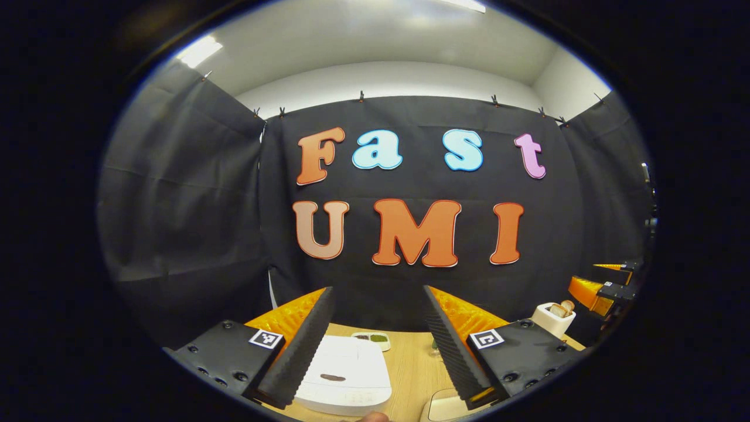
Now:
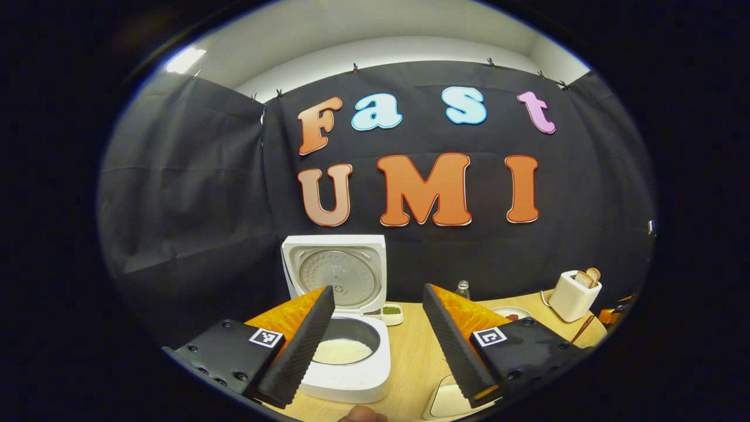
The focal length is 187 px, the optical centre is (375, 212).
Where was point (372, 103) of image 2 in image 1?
[375, 140]
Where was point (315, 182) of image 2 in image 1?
[310, 215]
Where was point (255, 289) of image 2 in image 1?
[241, 312]
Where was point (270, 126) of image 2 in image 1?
[269, 147]
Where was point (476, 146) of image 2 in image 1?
[469, 194]
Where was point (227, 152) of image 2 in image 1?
[224, 170]
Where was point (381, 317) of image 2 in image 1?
[370, 342]
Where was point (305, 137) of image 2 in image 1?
[304, 166]
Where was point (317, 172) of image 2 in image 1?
[313, 205]
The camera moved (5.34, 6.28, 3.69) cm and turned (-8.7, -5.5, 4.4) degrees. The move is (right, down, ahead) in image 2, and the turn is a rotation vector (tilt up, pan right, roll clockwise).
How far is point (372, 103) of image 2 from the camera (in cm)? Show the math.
In image 1: (375, 140)
Lens distortion: too large to triangulate
Depth by eye ≈ 74.4 cm
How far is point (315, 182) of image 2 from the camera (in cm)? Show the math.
In image 1: (310, 215)
Lens distortion: small
Without the rotation = (310, 215) rotated by (8.7, 5.5, -4.4) degrees = (328, 191)
Shift in x = 328 - 315 = 13 px
Pixels from centre = 328 - 375 = -47 px
Depth = (focal length · move right - pixels from centre · move ahead) / shift = (187 · 5.34 - (-47) · 3.69) / 13 = (998.58 - (-173.43)) / 13 = 1172.01 / 13 = 90.2 cm
